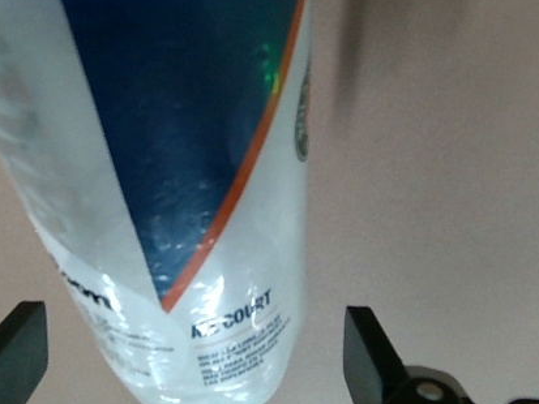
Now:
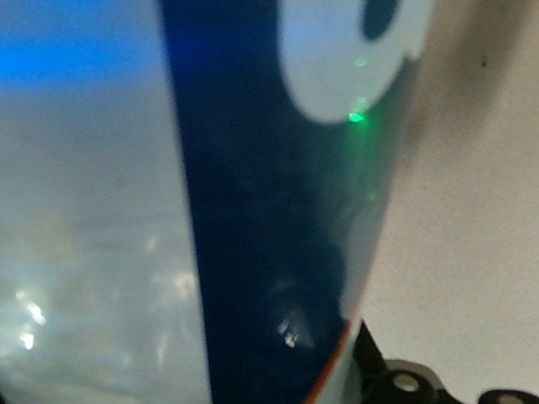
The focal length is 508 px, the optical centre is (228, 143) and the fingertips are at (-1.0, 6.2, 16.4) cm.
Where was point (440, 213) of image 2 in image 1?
[425, 113]
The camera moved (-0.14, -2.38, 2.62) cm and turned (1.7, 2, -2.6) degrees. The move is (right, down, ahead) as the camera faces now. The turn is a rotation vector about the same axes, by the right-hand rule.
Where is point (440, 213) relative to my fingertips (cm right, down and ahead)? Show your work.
Match in image 1: (425, 113)
Lens distortion: small
Corrected for the turn = (425, 113) rotated by (-1.7, -2, 2.6) degrees = (405, 137)
Parallax in y = 137 - 213 = -76 px
Pixels from centre = 137 - 143 = -6 px
Depth = (focal length * move down - pixels from centre * move ahead) / parallax = (508 * (-2.38) - (-6) * 2.62) / (-76) = (-1209.04 - (-15.72)) / (-76) = -1193.32 / (-76) = 15.7 cm
Right of the camera = (x - centre x) * depth / focal length = (440 - 228) * 15.7 / 508 = 6.6 cm
Down from the camera = (y - centre y) * depth / focal length = (213 - 143) * 15.7 / 508 = 2.2 cm
Offset = (right, down, depth) - fingertips = (6.6, 2.2, 15.7) - (-1.0, 6.2, 16.4) = (7.6, -4.0, -0.7) cm
If I closed now, would that point be between the fingertips? no
